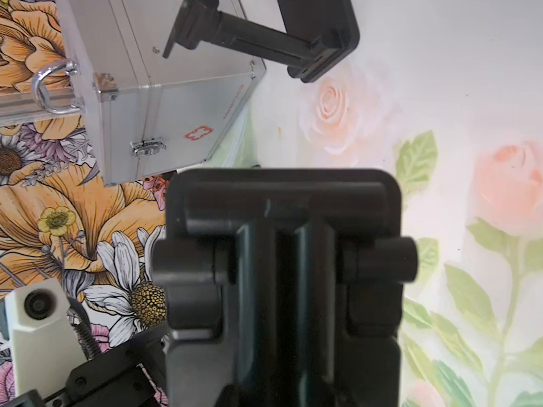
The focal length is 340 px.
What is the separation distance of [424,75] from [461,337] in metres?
0.17

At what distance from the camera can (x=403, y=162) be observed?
0.782ft

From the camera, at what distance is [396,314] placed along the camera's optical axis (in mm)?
92

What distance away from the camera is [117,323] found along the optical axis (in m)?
0.71

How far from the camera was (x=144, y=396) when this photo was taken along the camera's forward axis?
0.876ft

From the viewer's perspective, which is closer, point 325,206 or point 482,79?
point 325,206

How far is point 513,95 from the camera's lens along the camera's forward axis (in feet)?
0.55

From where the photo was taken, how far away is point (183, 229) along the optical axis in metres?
0.09

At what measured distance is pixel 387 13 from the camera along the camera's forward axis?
218mm

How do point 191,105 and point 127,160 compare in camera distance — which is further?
point 127,160

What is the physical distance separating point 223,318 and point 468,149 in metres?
0.18

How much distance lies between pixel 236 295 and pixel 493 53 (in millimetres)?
177

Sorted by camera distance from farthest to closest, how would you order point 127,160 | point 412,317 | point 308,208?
point 127,160 > point 412,317 > point 308,208

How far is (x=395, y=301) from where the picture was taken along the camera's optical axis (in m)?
0.09

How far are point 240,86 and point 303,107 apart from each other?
3.44 inches

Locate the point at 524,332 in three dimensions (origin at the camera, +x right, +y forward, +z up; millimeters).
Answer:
(153, 198, -73)

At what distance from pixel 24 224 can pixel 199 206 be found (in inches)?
29.60

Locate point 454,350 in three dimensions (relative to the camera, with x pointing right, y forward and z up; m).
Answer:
(0.136, 0.246, -0.102)

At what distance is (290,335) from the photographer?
0.263 feet

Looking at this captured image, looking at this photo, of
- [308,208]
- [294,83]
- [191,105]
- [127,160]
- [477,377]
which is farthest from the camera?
[127,160]

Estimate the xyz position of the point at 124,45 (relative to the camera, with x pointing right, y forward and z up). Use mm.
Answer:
(-124, 293, 126)

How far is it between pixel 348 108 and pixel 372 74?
0.116 ft

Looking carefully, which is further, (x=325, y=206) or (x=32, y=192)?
(x=32, y=192)
